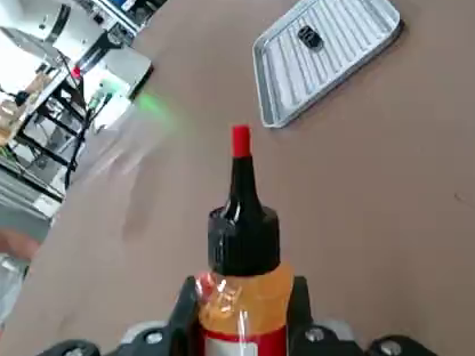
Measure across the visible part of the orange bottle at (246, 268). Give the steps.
Physical size ≈ 2.5 cm
Edge pixels: (211, 268), (292, 270)
Size in pixels = sqrt((292 - 211)^2 + (270 - 268)^2) = 81 px
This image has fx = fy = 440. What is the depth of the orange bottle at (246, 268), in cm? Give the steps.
Distance from the camera = focal length * physical size / size in pixels = 440 * 2.5 / 81 = 13.6 cm
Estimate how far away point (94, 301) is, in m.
0.59
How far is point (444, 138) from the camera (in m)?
0.34
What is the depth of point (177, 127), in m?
0.77
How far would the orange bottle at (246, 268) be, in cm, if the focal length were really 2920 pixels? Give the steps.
Distance from the camera = focal length * physical size / size in pixels = 2920 * 2.5 / 81 = 90.1 cm
